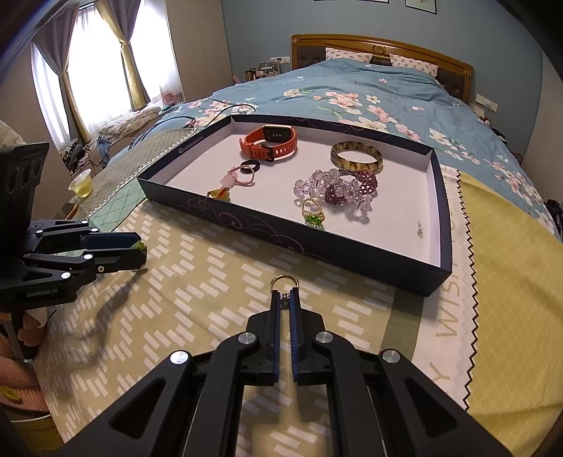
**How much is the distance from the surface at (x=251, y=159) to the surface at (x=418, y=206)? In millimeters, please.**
187 mm

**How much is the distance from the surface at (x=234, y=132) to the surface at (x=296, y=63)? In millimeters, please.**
2200 mm

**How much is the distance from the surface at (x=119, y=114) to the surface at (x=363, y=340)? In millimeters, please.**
2793 mm

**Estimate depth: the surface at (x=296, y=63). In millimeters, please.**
1676 mm

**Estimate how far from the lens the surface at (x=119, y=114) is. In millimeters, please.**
1553 mm

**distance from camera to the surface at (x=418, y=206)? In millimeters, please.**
176 mm

